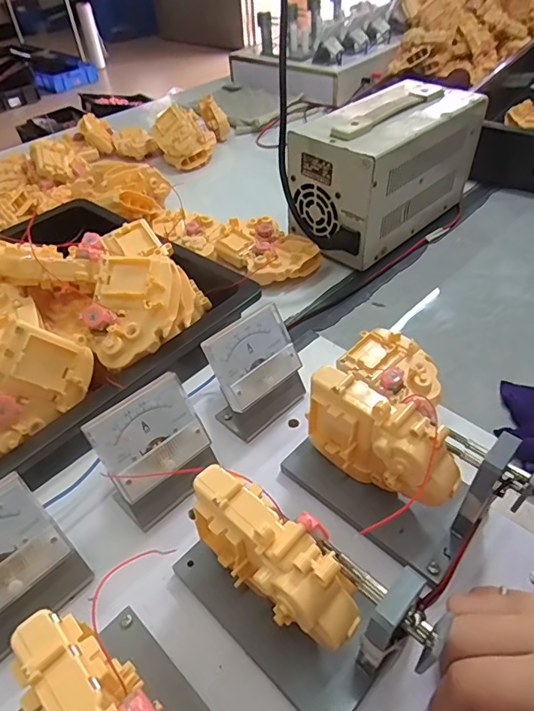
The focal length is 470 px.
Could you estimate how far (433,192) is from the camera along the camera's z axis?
0.644 meters

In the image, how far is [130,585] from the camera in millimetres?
285

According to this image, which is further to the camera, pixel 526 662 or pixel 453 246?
pixel 453 246

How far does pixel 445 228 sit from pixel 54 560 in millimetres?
621

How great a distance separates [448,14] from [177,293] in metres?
1.048

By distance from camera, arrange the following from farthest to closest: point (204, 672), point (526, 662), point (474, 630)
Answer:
1. point (204, 672)
2. point (474, 630)
3. point (526, 662)

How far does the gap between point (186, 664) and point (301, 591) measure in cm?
10.1

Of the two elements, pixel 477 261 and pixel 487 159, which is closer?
pixel 477 261

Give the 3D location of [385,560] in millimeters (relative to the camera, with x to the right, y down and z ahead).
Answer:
(73, 126, 290)

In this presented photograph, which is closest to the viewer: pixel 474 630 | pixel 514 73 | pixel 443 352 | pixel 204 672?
pixel 474 630

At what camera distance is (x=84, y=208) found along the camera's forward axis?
57.7cm

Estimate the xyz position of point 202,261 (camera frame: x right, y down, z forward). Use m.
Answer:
(-0.066, -0.096, 0.482)

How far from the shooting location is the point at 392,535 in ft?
0.942

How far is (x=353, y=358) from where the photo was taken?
1.516ft

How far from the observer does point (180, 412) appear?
306 mm

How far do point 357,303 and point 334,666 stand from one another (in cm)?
40.8

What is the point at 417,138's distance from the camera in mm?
547

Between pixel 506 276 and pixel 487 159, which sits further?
pixel 487 159

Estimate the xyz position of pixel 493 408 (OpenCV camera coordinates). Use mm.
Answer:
(214, 50, 447)

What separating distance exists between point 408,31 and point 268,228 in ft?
2.504

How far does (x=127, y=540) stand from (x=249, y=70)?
110.6 cm

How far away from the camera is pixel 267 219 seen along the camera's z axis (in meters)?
0.640

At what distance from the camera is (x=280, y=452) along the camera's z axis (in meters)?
0.345
